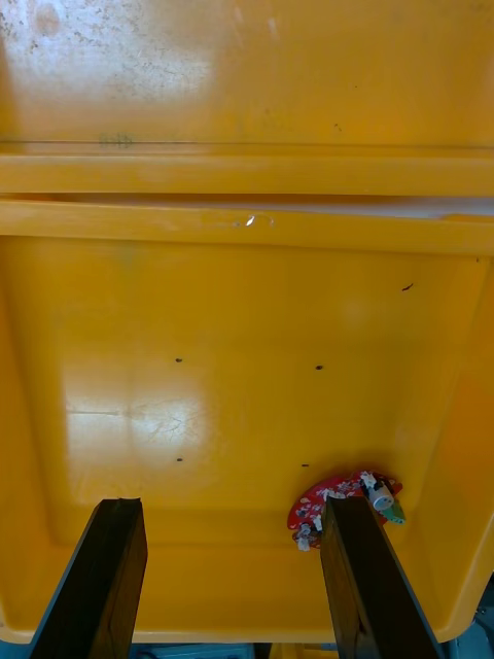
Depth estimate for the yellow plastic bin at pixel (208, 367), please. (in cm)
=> ~27.2 cm.
